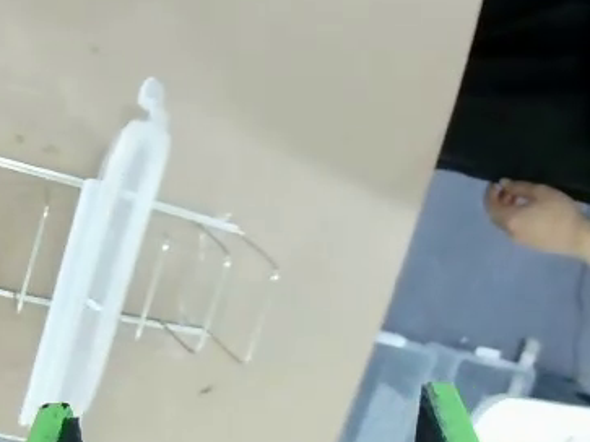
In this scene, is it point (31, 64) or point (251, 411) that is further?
point (251, 411)

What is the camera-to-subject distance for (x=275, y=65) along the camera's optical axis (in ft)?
1.474

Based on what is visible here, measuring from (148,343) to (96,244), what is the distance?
201 mm

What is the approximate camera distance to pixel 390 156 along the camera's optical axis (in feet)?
1.654

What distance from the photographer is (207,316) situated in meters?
0.456

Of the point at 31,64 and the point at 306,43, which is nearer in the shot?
the point at 31,64

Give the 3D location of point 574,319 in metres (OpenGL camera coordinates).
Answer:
(1.041, -0.342, -2.006)

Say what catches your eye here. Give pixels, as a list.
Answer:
- wire rack [36, 247]
- clear lid [99, 259]

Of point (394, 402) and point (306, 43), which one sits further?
point (394, 402)

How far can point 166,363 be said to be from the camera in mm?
447

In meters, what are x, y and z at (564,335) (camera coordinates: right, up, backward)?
(0.998, -0.399, -1.994)

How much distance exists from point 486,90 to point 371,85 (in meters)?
0.265

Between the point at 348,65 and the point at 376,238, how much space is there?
0.485 feet

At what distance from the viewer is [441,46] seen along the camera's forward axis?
0.509 metres

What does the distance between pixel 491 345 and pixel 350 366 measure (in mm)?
1473

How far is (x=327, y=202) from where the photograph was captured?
0.485 meters

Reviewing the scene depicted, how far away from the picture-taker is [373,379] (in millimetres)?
1603

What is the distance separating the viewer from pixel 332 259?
495mm
